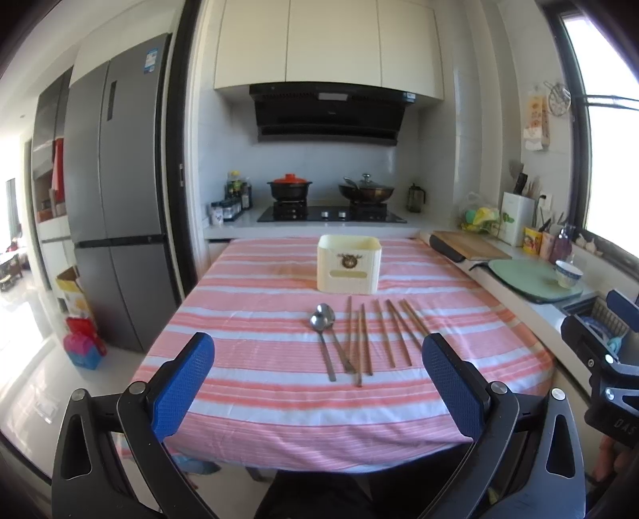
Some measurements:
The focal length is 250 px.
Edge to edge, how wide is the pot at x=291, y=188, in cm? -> My estimate is 20.1 cm.
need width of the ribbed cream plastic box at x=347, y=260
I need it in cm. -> I'd estimate 15.7 cm.
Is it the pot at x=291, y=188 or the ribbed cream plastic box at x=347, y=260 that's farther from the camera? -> The pot.
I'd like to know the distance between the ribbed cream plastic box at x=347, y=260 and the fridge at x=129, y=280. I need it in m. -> Estimated: 1.192 m.
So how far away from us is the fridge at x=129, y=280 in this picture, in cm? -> Around 106.2 cm.
